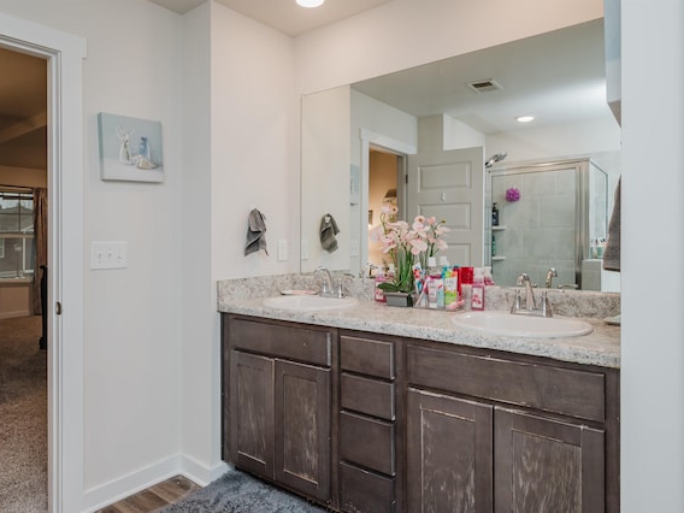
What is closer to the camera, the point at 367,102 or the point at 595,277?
the point at 595,277

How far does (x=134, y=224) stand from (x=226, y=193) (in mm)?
470

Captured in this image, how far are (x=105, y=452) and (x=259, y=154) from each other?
1656mm

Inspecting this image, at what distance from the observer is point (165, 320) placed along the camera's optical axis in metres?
2.38

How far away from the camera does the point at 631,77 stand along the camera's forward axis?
1.24 meters

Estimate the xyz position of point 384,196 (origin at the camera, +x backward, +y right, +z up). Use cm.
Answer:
(-248, 23, 32)

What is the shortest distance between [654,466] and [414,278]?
4.02 feet

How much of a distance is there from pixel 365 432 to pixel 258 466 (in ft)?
2.24

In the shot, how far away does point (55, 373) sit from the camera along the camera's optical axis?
78.6 inches

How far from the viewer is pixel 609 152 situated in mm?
1866

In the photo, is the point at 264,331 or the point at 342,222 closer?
the point at 264,331

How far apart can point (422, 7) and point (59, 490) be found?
8.95ft

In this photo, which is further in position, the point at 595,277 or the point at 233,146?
the point at 233,146

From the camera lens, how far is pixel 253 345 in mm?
2209

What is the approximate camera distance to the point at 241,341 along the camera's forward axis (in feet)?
7.40

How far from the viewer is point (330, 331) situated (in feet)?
6.37

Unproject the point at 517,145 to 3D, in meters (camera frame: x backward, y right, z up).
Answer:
(-2.12, 0.79, 0.50)

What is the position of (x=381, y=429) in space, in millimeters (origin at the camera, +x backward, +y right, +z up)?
(-1791, 149, -663)

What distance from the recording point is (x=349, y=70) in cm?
250

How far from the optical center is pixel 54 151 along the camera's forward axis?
1981mm

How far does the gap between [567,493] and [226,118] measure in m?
2.11
